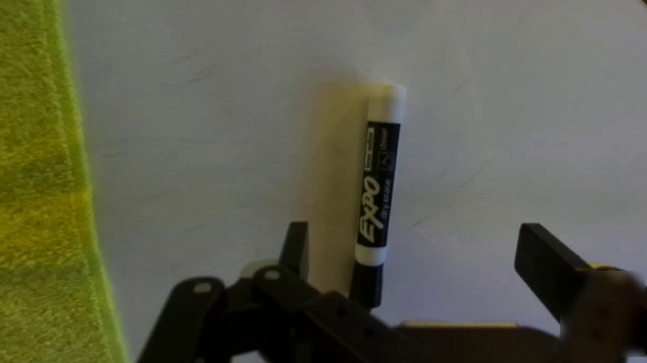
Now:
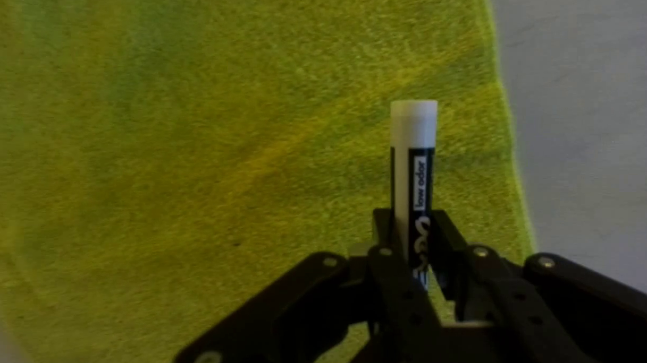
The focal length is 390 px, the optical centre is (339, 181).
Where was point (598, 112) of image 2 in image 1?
[190, 232]
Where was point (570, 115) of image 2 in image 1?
[161, 233]
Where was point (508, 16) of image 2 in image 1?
[88, 128]
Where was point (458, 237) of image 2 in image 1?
on the gripper
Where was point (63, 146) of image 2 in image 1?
out of view
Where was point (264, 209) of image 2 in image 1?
out of view
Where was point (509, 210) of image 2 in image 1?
[95, 327]
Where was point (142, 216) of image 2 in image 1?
out of view
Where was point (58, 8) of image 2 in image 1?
out of view
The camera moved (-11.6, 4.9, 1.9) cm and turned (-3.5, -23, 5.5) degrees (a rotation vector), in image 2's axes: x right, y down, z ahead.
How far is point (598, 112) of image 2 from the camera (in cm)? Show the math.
Same point in image 1: (190, 232)
Lens distortion: small
Corrected for the turn = (190, 232) rotated by (3.5, 23, -5.5) degrees = (357, 211)
Parallax in x = 357 − 598 = -241 px
Pixels from centre = 357 − 339 = 18 px
Depth = (focal length × move right − pixels from centre × move ahead) ÷ parallax = (390 × (-11.6) − 18 × 1.9) ÷ (-241) = (-4524 − 34.2) ÷ (-241) = -4558.2 ÷ (-241) = 18.9 cm
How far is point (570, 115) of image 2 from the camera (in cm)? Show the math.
Same point in image 1: (161, 233)
Lens distortion: small
Corrected for the turn = (161, 233) rotated by (3.5, 23, -5.5) degrees = (333, 213)
Parallax in x = 333 − 570 = -237 px
Pixels from centre = 333 − 339 = -6 px
Depth = (focal length × move right − pixels from centre × move ahead) ÷ parallax = (390 × (-11.6) − (-6) × 1.9) ÷ (-237) = (-4524 − (-11.4)) ÷ (-237) = -4512.6 ÷ (-237) = 19.0 cm
